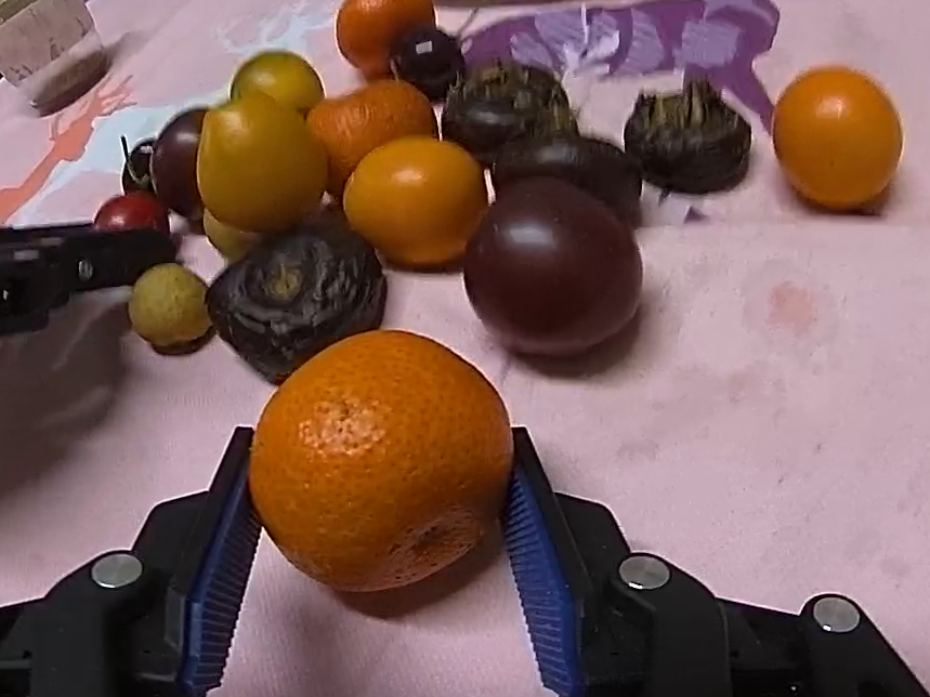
- If this photo were printed on thin paper and held up to a light, would the small orange near (381, 450) look to the left or right of the jar when seen from the front?
- right
- Counting objects from the left edge of the photo, would the small orange near (381, 450) be counted before the jar?
- no
- Using a camera frame where z increases straight out from the lens, is the z value of the jar larger than that of the small orange near (381, 450)?
- yes
